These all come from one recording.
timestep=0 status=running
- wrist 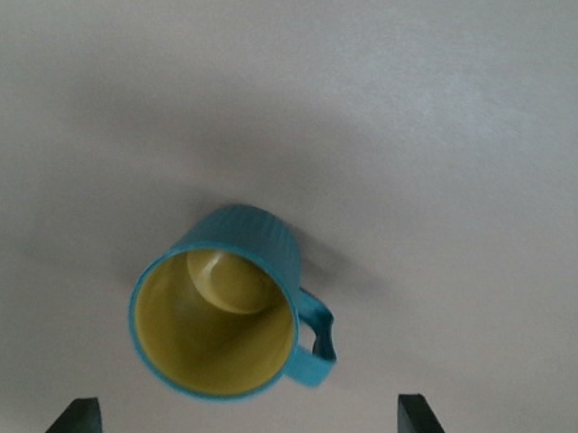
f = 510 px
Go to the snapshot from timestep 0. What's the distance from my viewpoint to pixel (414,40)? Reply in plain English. Measured from the camera, pixel (414,40) is 28.5 cm away.
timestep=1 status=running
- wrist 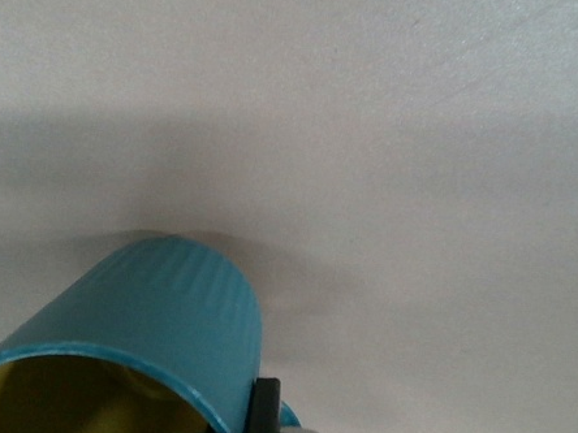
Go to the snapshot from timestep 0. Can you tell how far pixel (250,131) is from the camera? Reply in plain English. The camera is separated from pixel (250,131) by 30.5 cm.
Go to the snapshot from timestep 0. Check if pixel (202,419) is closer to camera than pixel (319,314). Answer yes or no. no
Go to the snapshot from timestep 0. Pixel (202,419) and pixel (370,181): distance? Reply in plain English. The distance from pixel (202,419) to pixel (370,181) is 20.6 cm.
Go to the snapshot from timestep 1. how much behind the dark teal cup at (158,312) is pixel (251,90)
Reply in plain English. The depth gap between the dark teal cup at (158,312) and the farther pixel (251,90) is 6.3 cm.
